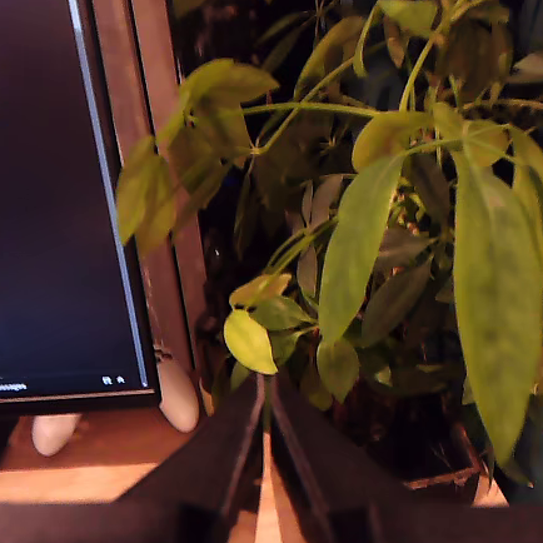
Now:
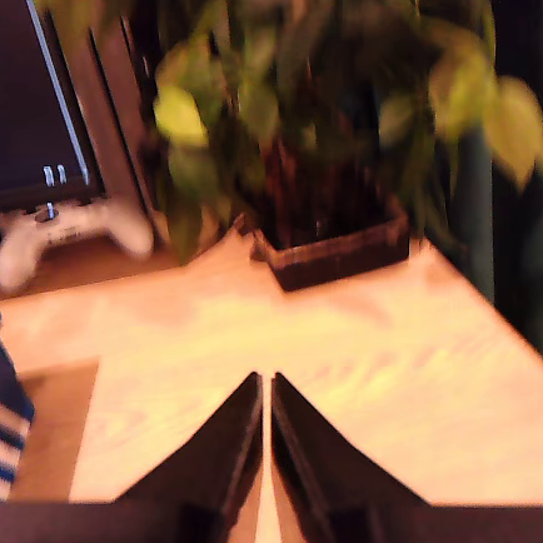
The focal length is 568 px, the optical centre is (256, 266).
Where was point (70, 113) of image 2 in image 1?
[139, 326]
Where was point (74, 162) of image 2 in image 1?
[135, 376]
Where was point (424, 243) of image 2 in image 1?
[492, 485]
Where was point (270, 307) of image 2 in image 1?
hidden
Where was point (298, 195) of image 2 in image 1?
[359, 407]
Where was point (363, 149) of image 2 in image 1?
[438, 387]
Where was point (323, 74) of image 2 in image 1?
[407, 325]
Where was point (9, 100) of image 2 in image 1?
[79, 311]
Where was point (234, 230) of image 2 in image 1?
hidden
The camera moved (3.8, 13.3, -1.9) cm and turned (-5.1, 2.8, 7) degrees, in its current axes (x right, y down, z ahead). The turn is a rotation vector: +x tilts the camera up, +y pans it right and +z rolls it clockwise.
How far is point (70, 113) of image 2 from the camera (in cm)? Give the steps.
Match in image 1: (139, 326)
Lens distortion: small
Without the rotation = (139, 326) rotated by (5.1, -2.8, -7) degrees = (116, 291)
Parallax in y = 291 - 113 = 178 px
Pixels from centre = 291 - 266 = 25 px
Depth = (focal length · move down - pixels from centre · move ahead) / parallax = (568 · 13.3 - 25 · (-1.9)) / 178 = (7554.4 - (-47.5)) / 178 = 7601.9 / 178 = 42.7 cm
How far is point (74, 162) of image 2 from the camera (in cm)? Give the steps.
Match in image 1: (135, 376)
Lens distortion: small
Without the rotation = (135, 376) rotated by (5.1, -2.8, -7) degrees = (119, 341)
Parallax in y = 341 - 162 = 179 px
Pixels from centre = 341 - 266 = 75 px
Depth = (focal length · move down - pixels from centre · move ahead) / parallax = (568 · 13.3 - 75 · (-1.9)) / 179 = (7554.4 - (-142.5)) / 179 = 7696.9 / 179 = 43.0 cm
